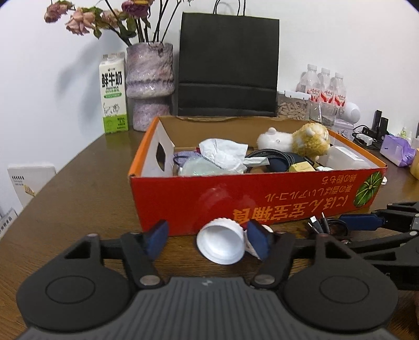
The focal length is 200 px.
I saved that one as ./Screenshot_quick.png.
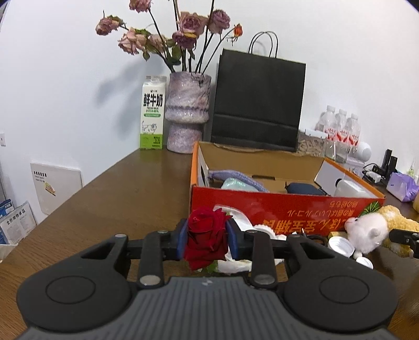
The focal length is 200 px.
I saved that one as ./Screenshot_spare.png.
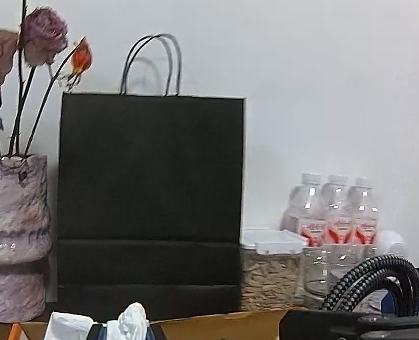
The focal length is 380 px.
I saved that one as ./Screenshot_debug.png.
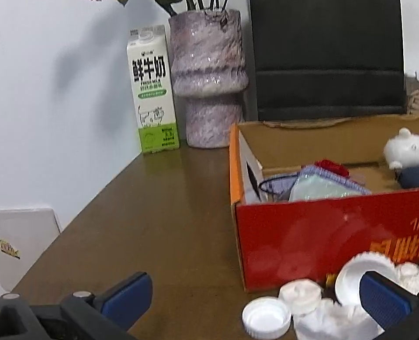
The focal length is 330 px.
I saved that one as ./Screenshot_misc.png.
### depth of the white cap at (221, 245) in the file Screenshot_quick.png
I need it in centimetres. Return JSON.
{"answer_cm": 16.6}

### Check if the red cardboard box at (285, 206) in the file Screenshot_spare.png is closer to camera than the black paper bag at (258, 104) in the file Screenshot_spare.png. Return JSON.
{"answer": true}

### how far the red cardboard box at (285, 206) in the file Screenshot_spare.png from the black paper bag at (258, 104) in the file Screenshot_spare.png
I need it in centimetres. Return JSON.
{"answer_cm": 39.5}

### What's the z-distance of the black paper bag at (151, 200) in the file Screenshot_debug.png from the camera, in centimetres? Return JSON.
{"answer_cm": 51.6}

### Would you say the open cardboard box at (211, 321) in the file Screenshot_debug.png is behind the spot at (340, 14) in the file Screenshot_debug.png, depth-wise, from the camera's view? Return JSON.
{"answer": false}

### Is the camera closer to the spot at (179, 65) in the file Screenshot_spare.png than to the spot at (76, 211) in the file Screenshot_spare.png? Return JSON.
{"answer": false}

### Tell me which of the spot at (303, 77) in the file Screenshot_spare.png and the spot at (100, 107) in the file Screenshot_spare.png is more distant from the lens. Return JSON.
{"answer": "spot at (100, 107) in the file Screenshot_spare.png"}

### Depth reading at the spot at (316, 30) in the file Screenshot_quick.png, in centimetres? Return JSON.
{"answer_cm": 45.9}

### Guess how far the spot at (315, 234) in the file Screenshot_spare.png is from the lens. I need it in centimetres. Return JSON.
{"answer_cm": 23.9}

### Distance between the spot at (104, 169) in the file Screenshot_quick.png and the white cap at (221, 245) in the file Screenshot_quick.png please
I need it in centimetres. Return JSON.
{"answer_cm": 26.4}

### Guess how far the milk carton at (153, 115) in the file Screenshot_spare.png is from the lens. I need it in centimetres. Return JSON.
{"answer_cm": 57.1}

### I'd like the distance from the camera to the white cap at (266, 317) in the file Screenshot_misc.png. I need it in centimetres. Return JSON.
{"answer_cm": 18.5}

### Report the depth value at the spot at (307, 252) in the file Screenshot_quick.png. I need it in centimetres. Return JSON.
{"answer_cm": 8.4}

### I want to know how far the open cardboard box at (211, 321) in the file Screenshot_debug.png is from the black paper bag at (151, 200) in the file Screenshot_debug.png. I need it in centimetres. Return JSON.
{"answer_cm": 19.1}

